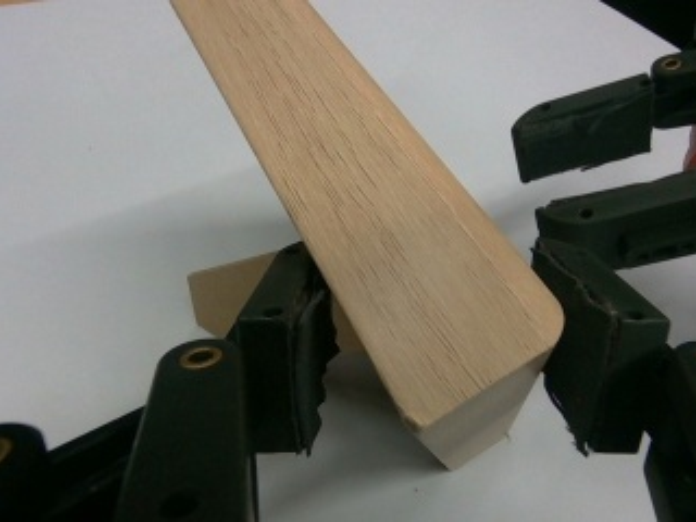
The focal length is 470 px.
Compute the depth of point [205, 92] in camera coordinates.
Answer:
Maybe 28.0 cm.
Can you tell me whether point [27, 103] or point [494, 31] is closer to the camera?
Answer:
Point [27, 103], I think.
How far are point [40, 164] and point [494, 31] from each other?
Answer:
Straight line: 33.4 cm.
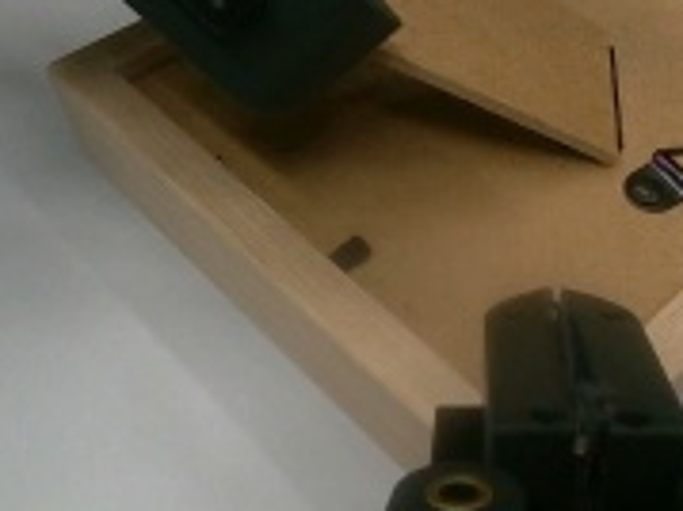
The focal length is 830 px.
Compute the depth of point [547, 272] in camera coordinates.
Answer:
Maybe 13.0 cm.
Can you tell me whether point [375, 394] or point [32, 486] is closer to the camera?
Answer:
Point [375, 394], I think.
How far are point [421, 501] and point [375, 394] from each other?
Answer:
Straight line: 5.6 cm.
